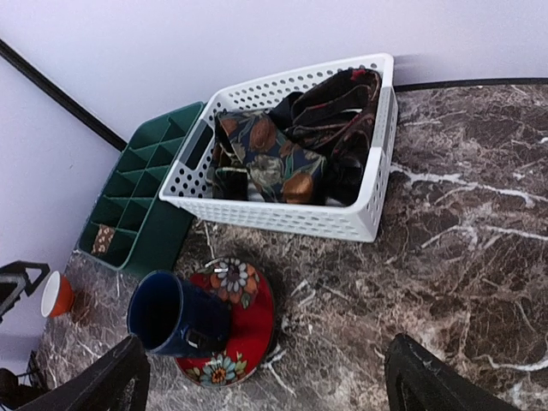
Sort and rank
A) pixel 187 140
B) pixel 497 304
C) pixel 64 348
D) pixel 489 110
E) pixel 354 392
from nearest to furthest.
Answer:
pixel 497 304 < pixel 354 392 < pixel 489 110 < pixel 187 140 < pixel 64 348

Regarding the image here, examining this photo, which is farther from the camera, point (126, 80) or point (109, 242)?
point (126, 80)

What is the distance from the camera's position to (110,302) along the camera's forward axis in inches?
19.04

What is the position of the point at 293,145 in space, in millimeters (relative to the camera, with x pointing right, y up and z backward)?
(32, 69, -335)

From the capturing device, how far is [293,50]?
39.6cm

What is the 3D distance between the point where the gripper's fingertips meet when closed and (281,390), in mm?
207

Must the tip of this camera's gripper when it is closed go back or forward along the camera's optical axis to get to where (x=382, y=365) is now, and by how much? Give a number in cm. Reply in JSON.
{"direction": "forward", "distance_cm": 12.5}

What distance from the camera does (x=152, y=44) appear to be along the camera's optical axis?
45.5 cm

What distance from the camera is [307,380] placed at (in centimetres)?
24.5

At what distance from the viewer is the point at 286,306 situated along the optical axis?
0.300 metres

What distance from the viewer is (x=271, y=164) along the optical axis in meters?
0.344

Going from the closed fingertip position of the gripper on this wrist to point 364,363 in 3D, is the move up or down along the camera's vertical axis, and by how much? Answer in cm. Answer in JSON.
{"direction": "down", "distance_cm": 8.9}

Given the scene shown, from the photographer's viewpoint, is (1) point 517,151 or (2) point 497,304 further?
(1) point 517,151

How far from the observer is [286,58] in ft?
1.355

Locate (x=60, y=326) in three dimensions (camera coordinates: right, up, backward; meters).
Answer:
(-0.511, -0.300, -0.562)

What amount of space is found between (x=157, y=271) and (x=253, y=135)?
0.697 feet

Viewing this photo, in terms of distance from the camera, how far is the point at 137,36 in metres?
0.441

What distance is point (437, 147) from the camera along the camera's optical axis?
11.42 inches

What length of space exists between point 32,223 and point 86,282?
287 mm

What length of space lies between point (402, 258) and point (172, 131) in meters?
0.464

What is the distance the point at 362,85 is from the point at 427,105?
0.097 meters

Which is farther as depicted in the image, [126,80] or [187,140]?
[126,80]

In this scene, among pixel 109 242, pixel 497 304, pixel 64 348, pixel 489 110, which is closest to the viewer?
pixel 497 304

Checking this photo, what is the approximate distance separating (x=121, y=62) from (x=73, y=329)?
59.5 centimetres

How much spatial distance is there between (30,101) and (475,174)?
101.6 centimetres

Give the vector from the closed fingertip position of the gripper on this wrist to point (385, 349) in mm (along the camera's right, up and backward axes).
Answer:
(106, -76, -130)

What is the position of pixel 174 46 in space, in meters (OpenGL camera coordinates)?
(-0.162, 0.281, -0.448)
